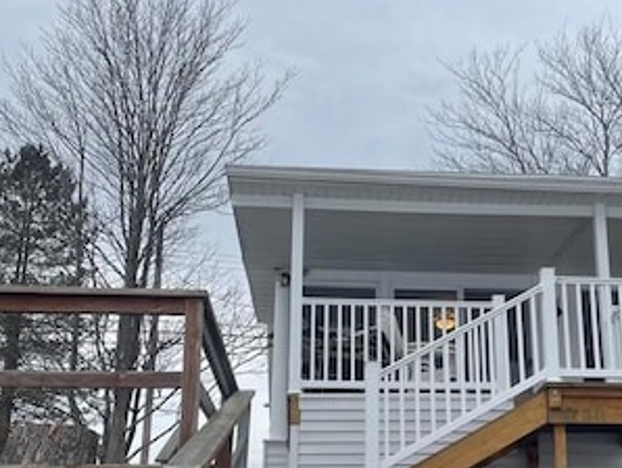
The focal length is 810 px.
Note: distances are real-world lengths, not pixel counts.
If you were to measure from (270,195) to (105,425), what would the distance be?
635 centimetres

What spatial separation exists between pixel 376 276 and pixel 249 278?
181cm

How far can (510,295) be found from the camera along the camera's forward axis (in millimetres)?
10637

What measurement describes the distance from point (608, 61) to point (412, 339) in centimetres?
1311

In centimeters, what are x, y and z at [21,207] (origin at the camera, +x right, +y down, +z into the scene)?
(-481, -37, 1484)

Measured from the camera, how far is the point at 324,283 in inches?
421

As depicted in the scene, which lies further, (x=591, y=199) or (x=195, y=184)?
(x=195, y=184)

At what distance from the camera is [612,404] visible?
22.0 ft

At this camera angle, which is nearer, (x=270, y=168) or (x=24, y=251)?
(x=270, y=168)

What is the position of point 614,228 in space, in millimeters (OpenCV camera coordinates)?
(3676, -85, 9505)

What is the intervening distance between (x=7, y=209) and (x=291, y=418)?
356 inches

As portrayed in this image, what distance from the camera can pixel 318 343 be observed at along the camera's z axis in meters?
9.87

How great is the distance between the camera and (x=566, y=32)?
20521 mm

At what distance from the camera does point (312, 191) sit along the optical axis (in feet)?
28.5

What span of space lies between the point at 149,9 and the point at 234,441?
32.4 feet

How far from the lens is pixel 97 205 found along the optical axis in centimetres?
1341

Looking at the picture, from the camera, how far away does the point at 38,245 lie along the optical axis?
49.3 feet

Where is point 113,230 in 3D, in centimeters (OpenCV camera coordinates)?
(-300, 0, 1330)

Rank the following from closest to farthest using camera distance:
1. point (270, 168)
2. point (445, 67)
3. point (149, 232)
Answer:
point (270, 168) < point (149, 232) < point (445, 67)

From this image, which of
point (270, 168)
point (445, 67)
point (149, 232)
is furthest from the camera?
point (445, 67)

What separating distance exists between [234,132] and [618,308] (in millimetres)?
7818

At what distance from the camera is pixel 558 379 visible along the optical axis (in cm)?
665
